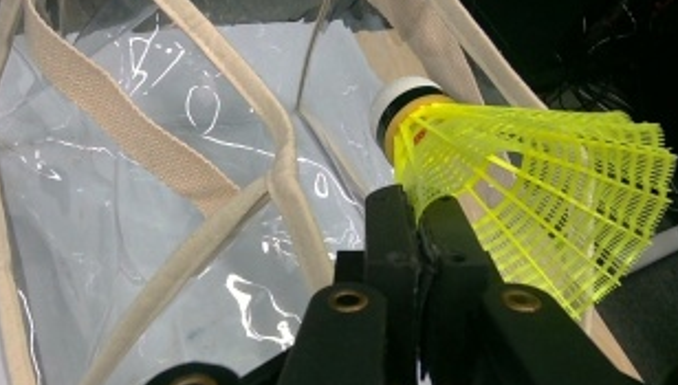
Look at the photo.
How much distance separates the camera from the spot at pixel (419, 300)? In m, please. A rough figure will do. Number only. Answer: 0.08
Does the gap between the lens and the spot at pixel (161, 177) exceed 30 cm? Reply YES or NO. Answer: NO.
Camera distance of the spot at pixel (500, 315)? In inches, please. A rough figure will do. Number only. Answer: 3
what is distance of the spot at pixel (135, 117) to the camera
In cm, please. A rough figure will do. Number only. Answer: 19
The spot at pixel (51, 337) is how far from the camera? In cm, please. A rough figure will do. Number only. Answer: 28
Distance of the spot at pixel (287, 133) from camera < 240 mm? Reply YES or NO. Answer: YES.
